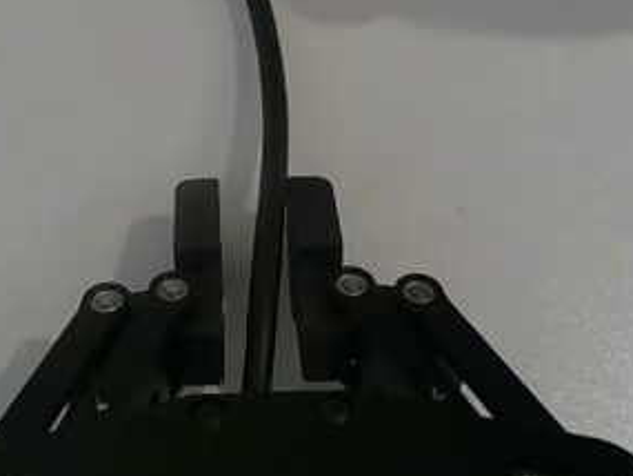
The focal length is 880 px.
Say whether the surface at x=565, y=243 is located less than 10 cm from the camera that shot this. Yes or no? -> No
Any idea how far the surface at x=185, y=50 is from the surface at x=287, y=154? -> 3.7 cm
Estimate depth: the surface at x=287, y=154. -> 16.8 cm
